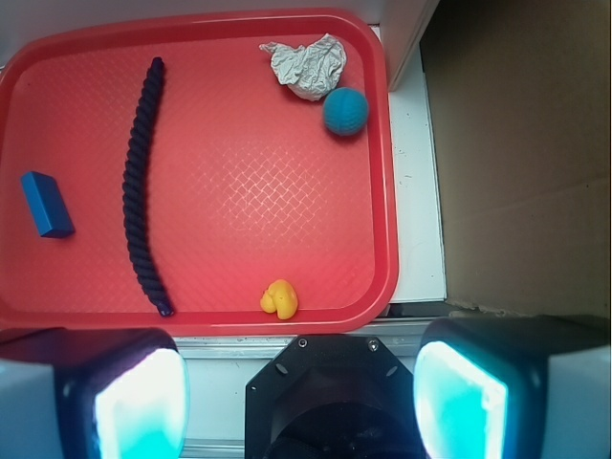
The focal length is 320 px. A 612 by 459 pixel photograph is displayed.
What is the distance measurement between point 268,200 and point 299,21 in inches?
7.32

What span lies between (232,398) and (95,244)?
0.200 metres

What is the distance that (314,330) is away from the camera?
27.7 cm

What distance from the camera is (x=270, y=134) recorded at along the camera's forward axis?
0.311 meters

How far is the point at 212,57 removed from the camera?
1.050 feet

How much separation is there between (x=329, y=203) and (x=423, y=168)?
10.0 centimetres

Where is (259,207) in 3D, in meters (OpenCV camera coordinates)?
(-0.030, -0.026, 0.305)

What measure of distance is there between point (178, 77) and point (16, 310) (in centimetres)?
28.9

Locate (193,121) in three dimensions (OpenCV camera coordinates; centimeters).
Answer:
(-9.7, -11.2, 31.2)

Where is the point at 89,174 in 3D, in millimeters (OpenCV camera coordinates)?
(-204, -60, 310)

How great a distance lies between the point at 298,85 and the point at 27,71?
31.0 centimetres

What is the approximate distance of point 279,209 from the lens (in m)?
0.305

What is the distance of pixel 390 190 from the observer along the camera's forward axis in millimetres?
290

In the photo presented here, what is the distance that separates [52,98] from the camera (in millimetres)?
318

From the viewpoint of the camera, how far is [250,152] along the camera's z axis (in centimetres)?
30.9

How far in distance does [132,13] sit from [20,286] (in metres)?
0.302

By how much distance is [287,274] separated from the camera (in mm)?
298

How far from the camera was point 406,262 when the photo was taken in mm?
301
